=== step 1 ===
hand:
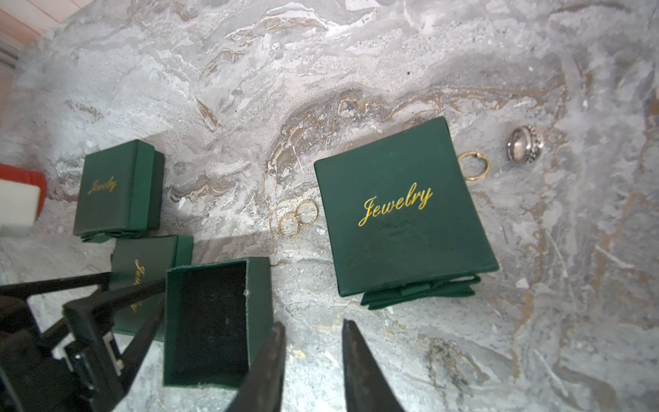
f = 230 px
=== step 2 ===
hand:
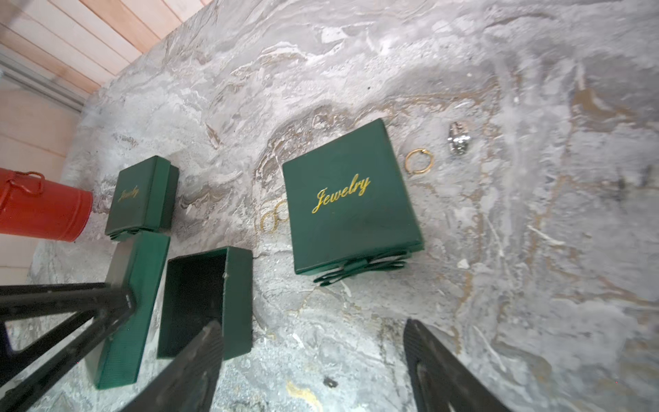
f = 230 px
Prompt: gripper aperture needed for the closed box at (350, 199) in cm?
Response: 8.5

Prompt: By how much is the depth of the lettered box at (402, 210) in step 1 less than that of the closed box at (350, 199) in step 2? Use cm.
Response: 2.1

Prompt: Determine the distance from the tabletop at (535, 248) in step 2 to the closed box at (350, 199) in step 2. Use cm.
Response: 11.3

